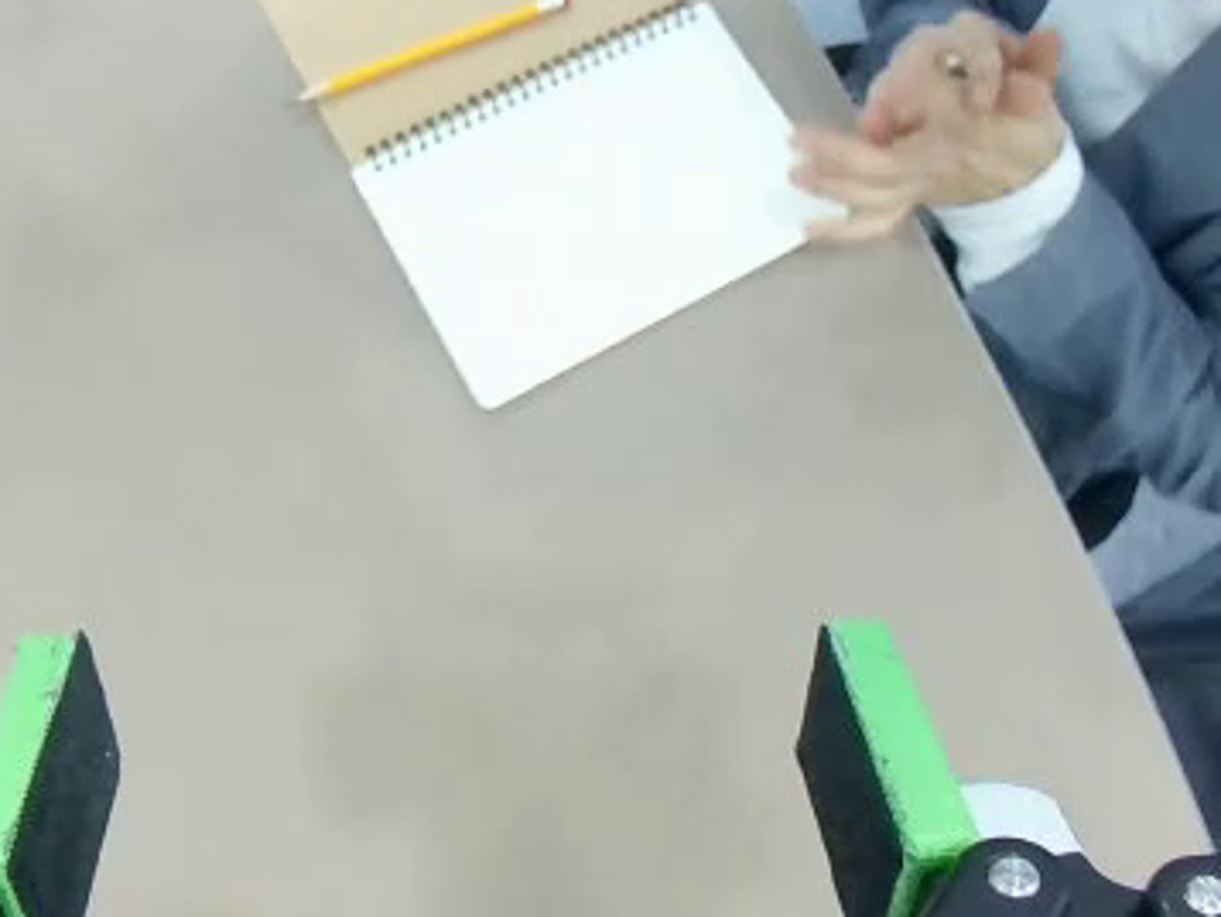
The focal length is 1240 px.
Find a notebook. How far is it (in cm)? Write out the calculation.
Location: (569, 179)
Edges: (363, 194), (711, 9)
Size in the image = √((711 − 363)² + (194 − 9)²) = 394 px
Physical size ≈ 20.6 cm
Depth = focal length × physical size / size in the image = 1240 × 20.6 / 394 = 64.8 cm
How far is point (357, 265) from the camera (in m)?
0.590
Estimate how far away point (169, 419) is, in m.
0.565
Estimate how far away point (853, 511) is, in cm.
56.6
